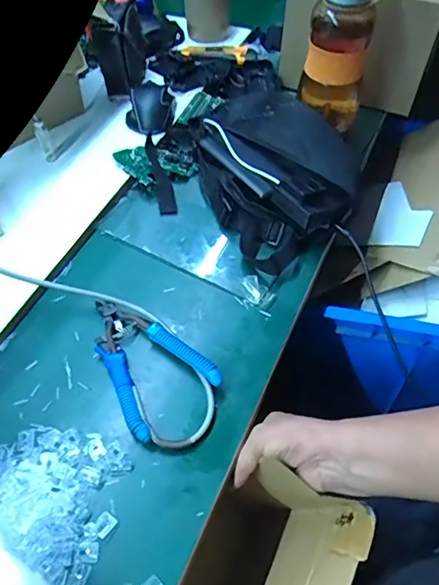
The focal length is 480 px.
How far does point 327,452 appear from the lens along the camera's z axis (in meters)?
0.436

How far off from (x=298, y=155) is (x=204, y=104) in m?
0.206

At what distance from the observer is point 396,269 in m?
0.721

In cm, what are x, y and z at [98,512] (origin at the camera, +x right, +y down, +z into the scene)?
(-11.2, 20.2, 43.3)

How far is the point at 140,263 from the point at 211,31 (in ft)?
1.749

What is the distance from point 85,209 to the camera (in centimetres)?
66.9

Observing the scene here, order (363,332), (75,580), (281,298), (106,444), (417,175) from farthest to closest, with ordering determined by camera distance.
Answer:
(417,175), (363,332), (281,298), (106,444), (75,580)

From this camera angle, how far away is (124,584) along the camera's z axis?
398 millimetres

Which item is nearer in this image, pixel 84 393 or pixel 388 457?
pixel 388 457

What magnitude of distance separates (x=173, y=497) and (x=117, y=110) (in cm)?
60.9

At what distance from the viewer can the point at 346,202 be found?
0.615 metres

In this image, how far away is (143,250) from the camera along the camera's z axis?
2.066ft

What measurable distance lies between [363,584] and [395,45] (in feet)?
2.300

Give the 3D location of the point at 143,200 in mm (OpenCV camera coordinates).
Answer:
(-109, -130, 693)

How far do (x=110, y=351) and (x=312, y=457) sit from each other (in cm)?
23.7

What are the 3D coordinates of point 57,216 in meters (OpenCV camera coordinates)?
(-0.220, -0.103, 0.662)

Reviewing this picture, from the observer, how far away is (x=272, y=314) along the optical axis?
1.874ft

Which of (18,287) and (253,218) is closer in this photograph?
(18,287)

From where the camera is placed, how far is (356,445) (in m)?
0.429

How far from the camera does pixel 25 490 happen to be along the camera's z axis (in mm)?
434

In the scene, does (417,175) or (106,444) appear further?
(417,175)

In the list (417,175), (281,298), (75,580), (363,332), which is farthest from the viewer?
(417,175)

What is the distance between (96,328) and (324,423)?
0.275 meters
